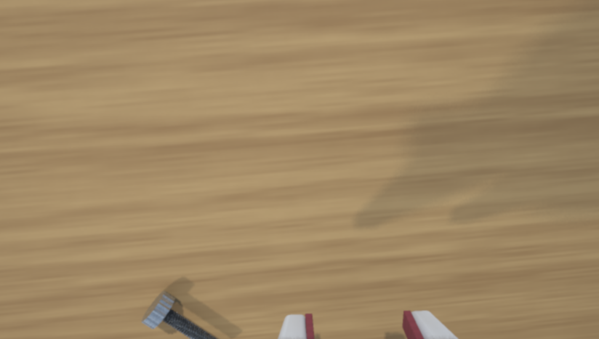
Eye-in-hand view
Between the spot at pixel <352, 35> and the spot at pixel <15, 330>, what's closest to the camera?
The spot at pixel <352, 35>.

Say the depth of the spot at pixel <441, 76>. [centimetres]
Around 13.6 cm.

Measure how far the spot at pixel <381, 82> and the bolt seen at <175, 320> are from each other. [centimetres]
Around 12.8 cm.

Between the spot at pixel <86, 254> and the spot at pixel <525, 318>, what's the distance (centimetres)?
Around 20.3 cm.

